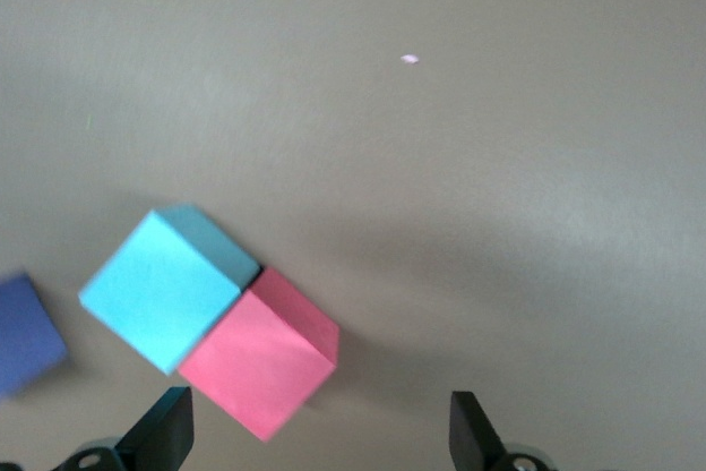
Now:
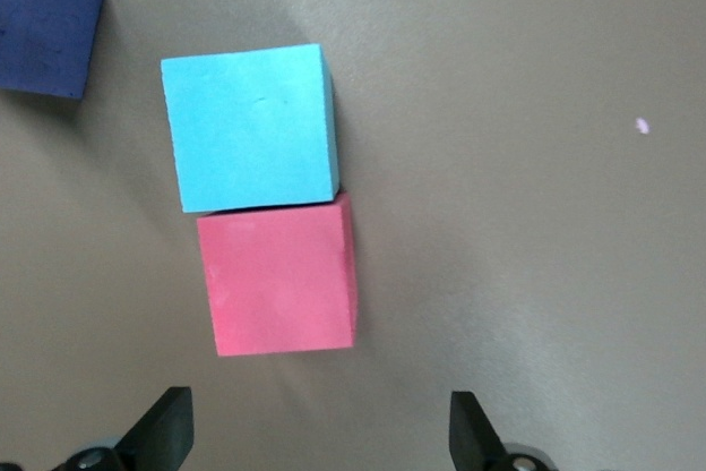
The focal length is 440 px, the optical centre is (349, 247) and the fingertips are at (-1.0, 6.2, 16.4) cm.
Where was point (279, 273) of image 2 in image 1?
[252, 360]
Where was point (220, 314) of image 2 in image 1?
[241, 415]
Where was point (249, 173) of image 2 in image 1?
[181, 315]
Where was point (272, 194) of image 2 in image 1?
[202, 318]
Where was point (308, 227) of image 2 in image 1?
[241, 319]
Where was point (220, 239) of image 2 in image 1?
[201, 371]
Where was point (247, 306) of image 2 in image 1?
[252, 396]
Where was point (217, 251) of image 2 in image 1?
[206, 380]
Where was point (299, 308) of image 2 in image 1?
[283, 371]
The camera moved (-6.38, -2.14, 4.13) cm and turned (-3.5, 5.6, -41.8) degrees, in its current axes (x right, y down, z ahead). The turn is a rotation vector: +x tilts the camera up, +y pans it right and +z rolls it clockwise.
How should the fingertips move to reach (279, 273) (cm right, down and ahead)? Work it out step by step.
Same point in image 1: (252, 360)
Lens distortion: small
With the camera's turn undone = (252, 360) rotated by (3.5, -5.6, 41.8) degrees = (167, 227)
Shift in x = 167 - 279 = -112 px
Pixels from centre = 167 - 349 = -182 px
Depth = (focal length · move right - pixels from centre · move ahead) / shift = (440 · (-6.38) - (-182) · 4.13) / (-112) = (-2807.2 - (-751.66)) / (-112) = -2055.54 / (-112) = 18.4 cm
Right of the camera = (x - centre x) · depth / focal length = (279 - 349) · 18.4 / 440 = -2.9 cm
Down from the camera = (y - centre y) · depth / focal length = (273 - 247) · 18.4 / 440 = 1.1 cm
From the fingertips = (right, down, depth) - fingertips = (-2.9, 1.1, 18.4) - (-1.0, 6.2, 16.4) = (-1.9, -5.1, 2.0) cm
Between the fingers? no
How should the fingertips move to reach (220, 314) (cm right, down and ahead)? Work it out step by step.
Same point in image 1: (241, 415)
Lens distortion: small
With the camera's turn undone = (241, 415) rotated by (3.5, -5.6, 41.8) degrees = (121, 261)
Shift in x = 121 - 220 = -99 px
Pixels from centre = 121 - 349 = -228 px
Depth = (focal length · move right - pixels from centre · move ahead) / shift = (440 · (-6.38) - (-228) · 4.13) / (-99) = (-2807.2 - (-941.64)) / (-99) = -1865.56 / (-99) = 18.8 cm
Right of the camera = (x - centre x) · depth / focal length = (220 - 349) · 18.8 / 440 = -5.5 cm
Down from the camera = (y - centre y) · depth / focal length = (314 - 247) · 18.8 / 440 = 2.9 cm
From the fingertips = (right, down, depth) - fingertips = (-5.5, 2.9, 18.8) - (-1.0, 6.2, 16.4) = (-4.5, -3.3, 2.4) cm
Between the fingers? no
